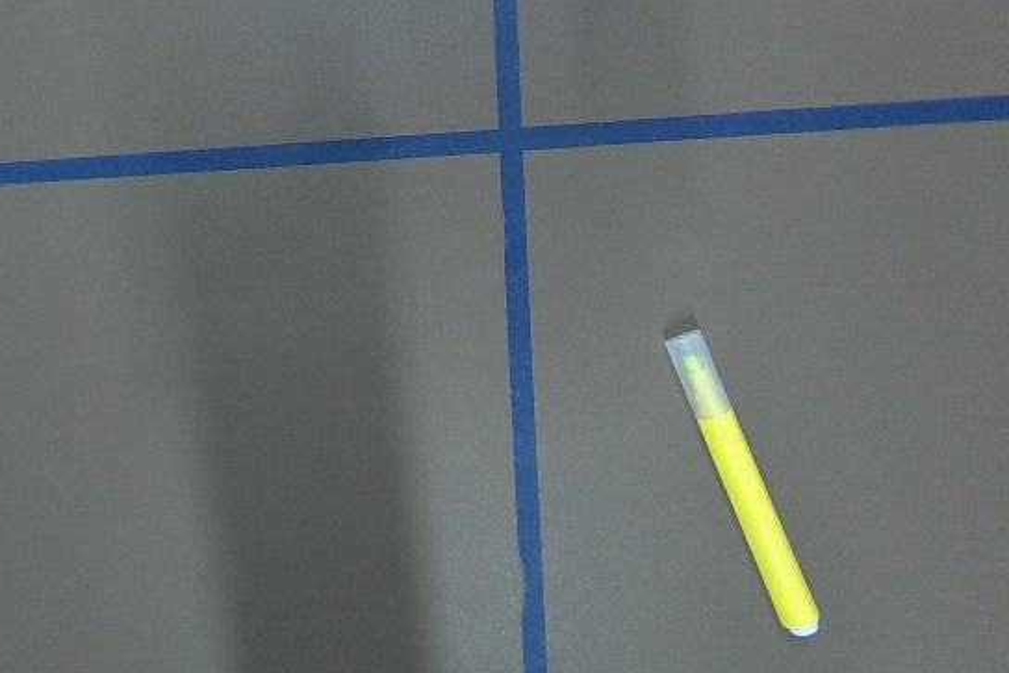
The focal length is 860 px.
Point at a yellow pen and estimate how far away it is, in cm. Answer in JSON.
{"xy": [746, 482], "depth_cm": 35.8}
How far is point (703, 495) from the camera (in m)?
0.368
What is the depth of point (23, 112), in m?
0.389
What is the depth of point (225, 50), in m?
0.380
